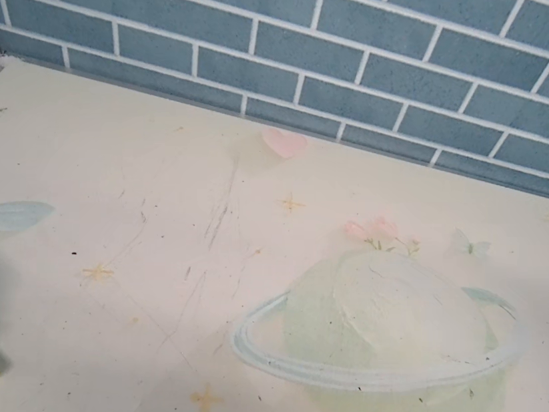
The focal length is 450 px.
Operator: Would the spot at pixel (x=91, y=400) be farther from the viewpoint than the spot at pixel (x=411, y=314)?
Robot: no
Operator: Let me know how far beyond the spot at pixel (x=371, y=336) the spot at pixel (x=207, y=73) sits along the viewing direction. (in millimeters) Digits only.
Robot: 203
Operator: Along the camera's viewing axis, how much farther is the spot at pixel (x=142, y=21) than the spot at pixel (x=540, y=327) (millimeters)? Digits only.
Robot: 133
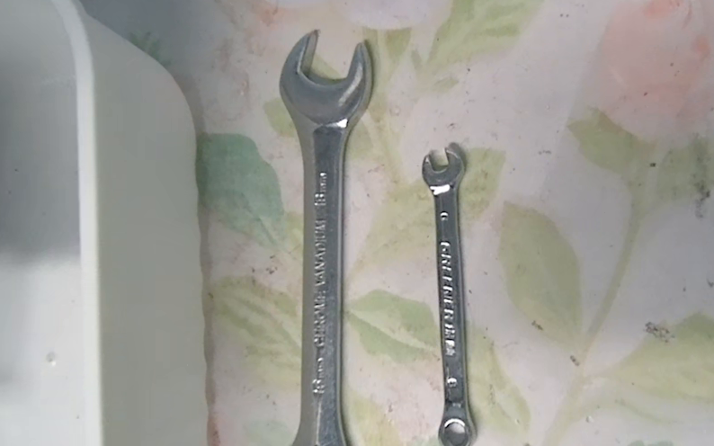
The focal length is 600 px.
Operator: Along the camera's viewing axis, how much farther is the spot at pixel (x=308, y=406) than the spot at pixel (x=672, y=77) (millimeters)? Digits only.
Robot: 38
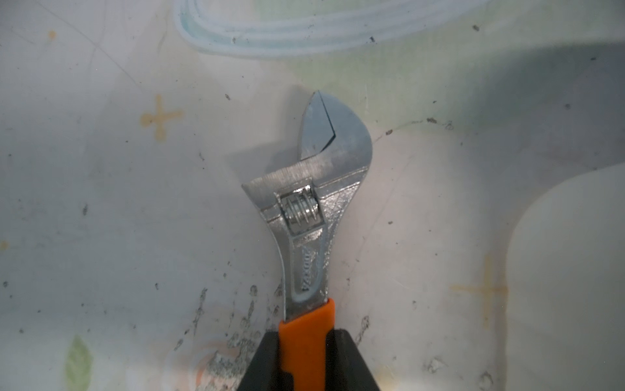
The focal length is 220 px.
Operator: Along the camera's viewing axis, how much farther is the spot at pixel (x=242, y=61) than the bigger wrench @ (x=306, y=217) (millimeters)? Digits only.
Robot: 21
